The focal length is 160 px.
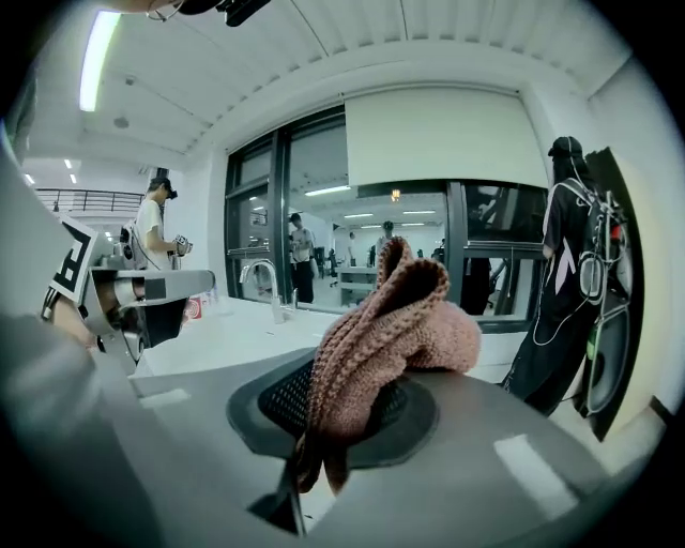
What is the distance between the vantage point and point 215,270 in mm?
1818

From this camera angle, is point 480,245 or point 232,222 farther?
point 232,222

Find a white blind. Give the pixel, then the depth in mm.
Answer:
(435, 133), 914 mm

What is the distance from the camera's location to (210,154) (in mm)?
1568

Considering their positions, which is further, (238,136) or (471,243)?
(238,136)

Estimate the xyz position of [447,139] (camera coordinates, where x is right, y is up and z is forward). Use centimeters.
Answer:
(80.5, 97.5, 88.8)

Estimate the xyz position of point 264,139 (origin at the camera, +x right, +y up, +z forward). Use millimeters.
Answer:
(-976, 1647, 1617)

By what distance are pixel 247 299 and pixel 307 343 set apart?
6.947 feet

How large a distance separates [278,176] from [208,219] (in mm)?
1089

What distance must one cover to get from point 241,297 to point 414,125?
2835 mm

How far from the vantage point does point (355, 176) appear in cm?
118.1

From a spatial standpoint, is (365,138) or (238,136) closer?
(365,138)

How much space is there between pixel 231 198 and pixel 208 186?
35.6 centimetres

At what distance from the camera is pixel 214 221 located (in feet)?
5.740

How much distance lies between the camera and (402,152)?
40.51 inches

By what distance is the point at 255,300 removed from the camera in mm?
2099

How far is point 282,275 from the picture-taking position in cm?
170.4

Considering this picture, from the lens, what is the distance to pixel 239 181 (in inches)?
77.09
